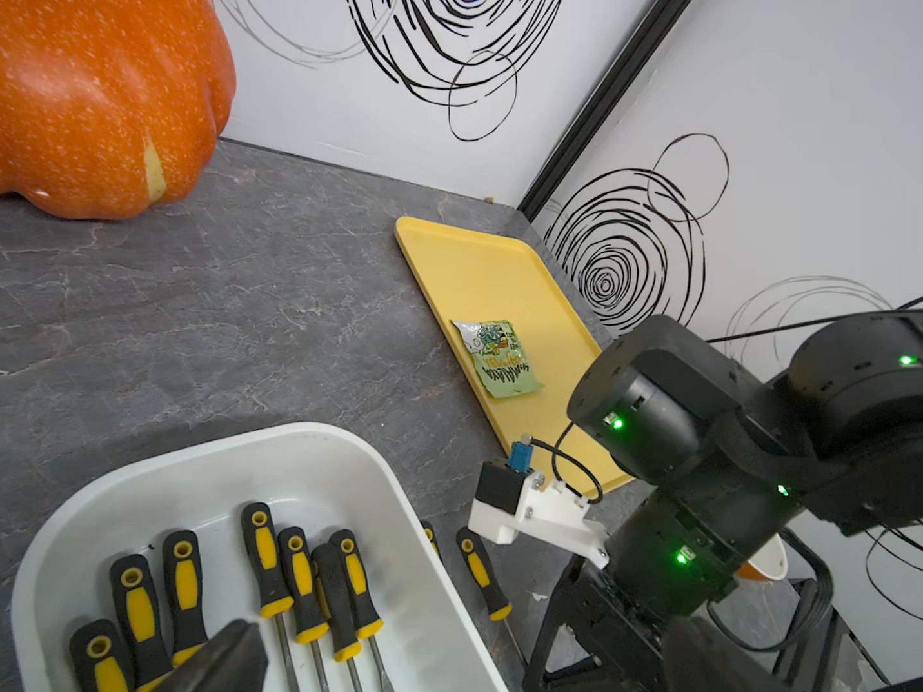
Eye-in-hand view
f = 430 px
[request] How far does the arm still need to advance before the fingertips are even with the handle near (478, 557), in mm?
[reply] Approx. 169 millimeters.
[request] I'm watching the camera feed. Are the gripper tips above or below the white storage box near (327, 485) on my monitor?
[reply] Below.
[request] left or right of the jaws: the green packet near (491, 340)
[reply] Right.
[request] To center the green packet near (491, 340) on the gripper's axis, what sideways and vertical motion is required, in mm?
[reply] Right by 32 millimeters, down by 87 millimeters.
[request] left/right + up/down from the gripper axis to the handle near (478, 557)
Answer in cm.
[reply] Right by 1.1 centimeters, down by 15.7 centimeters.
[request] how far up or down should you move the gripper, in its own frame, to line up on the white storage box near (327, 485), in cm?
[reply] Down by 9.2 centimeters.
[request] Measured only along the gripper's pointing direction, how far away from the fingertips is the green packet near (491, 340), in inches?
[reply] Approx. 16.0 inches.
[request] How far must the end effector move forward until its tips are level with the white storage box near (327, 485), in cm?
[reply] Approx. 16.5 centimeters.
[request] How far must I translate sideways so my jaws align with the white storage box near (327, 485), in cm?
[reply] Left by 8.9 centimeters.
